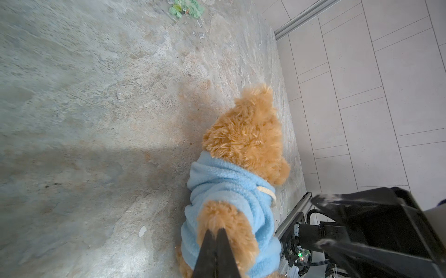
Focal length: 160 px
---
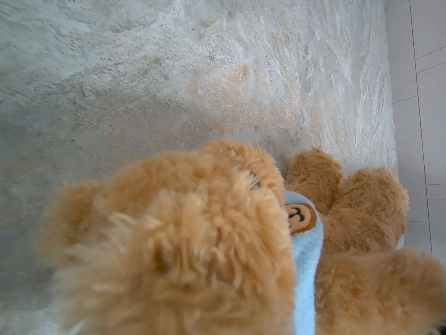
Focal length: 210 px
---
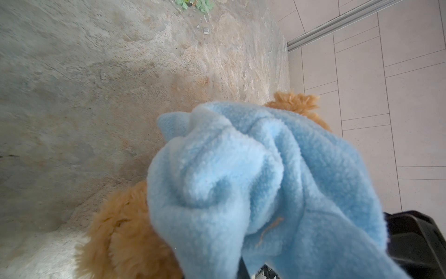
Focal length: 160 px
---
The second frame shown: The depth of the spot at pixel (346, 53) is 0.414 metres.
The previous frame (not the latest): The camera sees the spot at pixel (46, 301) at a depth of 0.132 metres.
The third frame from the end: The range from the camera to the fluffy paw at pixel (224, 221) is 0.099 metres.
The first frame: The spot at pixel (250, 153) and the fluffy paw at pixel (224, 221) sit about 0.074 metres from each other.
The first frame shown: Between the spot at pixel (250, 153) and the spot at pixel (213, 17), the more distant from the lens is the spot at pixel (213, 17).
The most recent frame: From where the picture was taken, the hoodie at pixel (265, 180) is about 0.071 metres away.
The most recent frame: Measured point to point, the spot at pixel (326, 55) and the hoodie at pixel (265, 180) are 0.862 metres apart.
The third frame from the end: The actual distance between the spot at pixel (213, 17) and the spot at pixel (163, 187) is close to 0.357 metres.
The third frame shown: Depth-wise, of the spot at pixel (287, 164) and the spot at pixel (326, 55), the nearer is the spot at pixel (287, 164).
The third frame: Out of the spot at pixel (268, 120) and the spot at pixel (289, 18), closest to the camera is the spot at pixel (268, 120).
